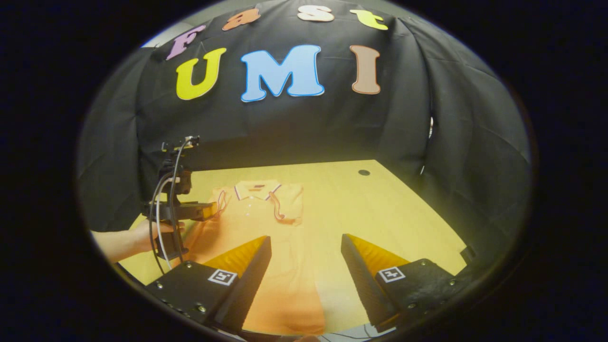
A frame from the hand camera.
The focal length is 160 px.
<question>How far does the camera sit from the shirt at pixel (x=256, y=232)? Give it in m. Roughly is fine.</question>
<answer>0.33 meters.</answer>
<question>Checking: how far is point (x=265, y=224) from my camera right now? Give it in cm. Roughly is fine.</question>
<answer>I'd estimate 36 centimeters.</answer>
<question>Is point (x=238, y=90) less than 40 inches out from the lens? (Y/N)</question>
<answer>Y.</answer>
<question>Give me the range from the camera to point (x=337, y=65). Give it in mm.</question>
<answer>Roughly 459 millimeters from the viewpoint.</answer>
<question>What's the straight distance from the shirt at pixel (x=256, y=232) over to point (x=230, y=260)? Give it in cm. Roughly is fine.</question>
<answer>Best guess: 27 centimeters.</answer>
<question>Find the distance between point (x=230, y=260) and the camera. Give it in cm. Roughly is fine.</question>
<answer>Roughly 9 centimeters.</answer>
